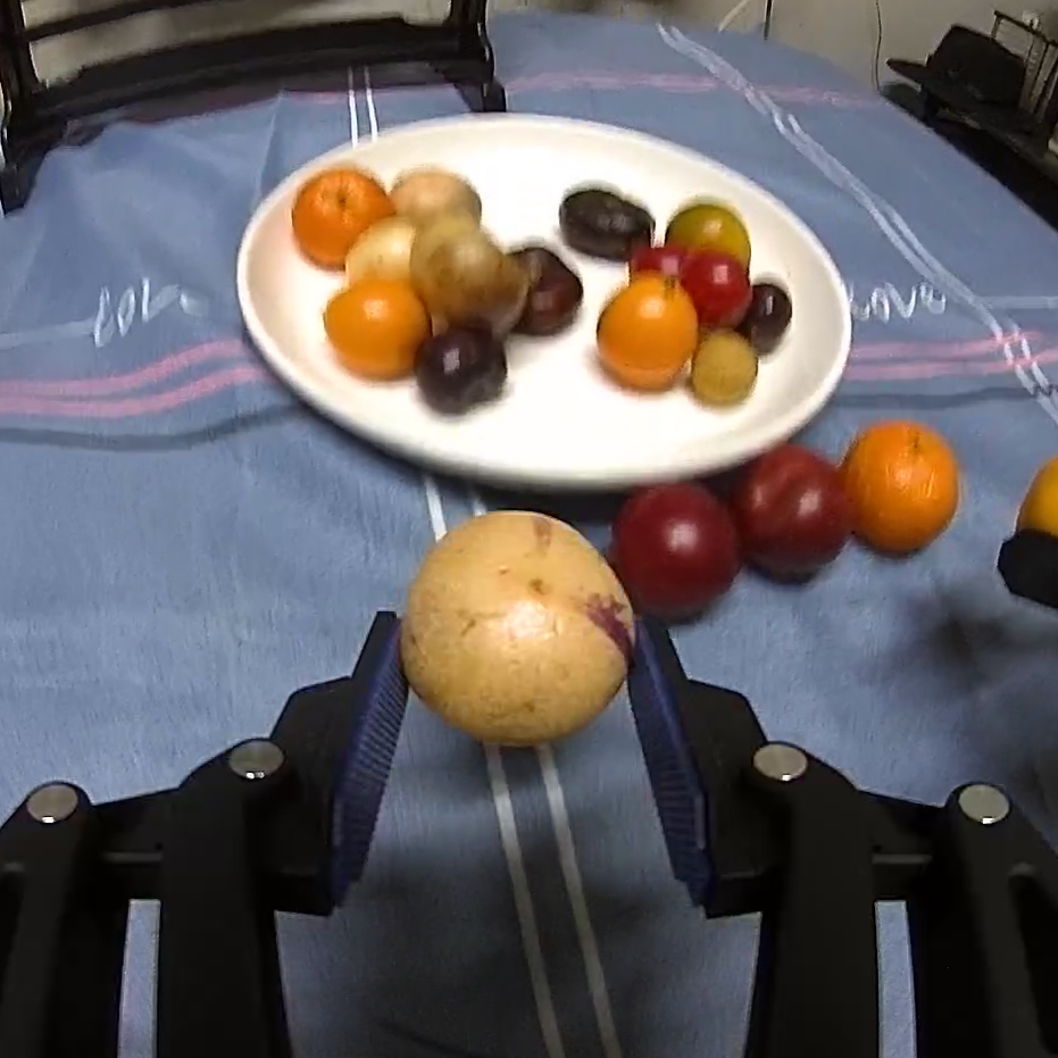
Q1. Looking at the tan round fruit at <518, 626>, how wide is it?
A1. about 0.038m

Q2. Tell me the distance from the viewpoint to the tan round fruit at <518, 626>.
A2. about 0.104m

